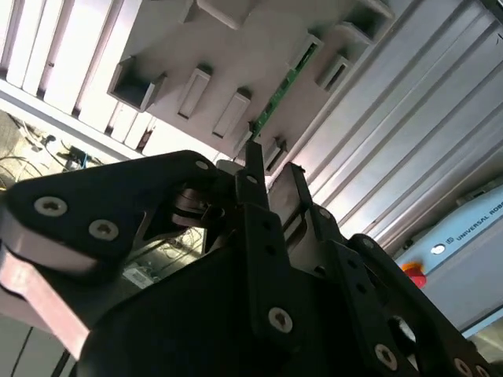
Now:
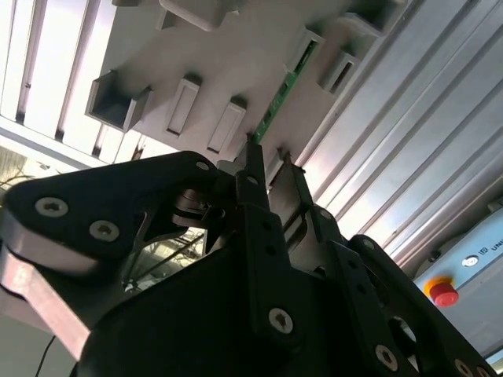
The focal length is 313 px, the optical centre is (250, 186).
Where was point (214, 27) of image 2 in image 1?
[239, 26]
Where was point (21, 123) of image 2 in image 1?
[42, 99]
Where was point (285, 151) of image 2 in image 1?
[282, 140]
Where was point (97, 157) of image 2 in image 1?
[109, 135]
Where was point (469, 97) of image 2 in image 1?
[444, 104]
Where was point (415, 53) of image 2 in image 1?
[400, 61]
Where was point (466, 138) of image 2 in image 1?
[440, 140]
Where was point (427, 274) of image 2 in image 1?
[400, 260]
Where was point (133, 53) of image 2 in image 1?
[153, 42]
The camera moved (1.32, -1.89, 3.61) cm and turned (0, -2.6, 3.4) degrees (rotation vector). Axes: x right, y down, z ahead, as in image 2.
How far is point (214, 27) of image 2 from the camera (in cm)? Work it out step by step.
Match in image 1: (239, 26)
Lens distortion: small
Without the rotation = (239, 26) rotated by (0, 2.6, -3.4) degrees = (244, 27)
Shift in x = 244 - 214 = 30 px
Pixels from centre = 244 - 250 = -6 px
Depth = (focal length * move right - pixels from centre * move ahead) / shift = (313 * 1.32 - (-6) * 3.61) / 30 = (413.16 - (-21.66)) / 30 = 434.82 / 30 = 14.5 cm
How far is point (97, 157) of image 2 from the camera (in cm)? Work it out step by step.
Match in image 1: (109, 135)
Lens distortion: small
Without the rotation = (109, 135) rotated by (0, 2.6, -3.4) degrees = (123, 144)
Shift in x = 123 - 97 = 26 px
Pixels from centre = 123 - 250 = -127 px
Depth = (focal length * move right - pixels from centre * move ahead) / shift = (313 * 1.32 - (-127) * 3.61) / 26 = (413.16 - (-458.47)) / 26 = 871.63 / 26 = 33.5 cm
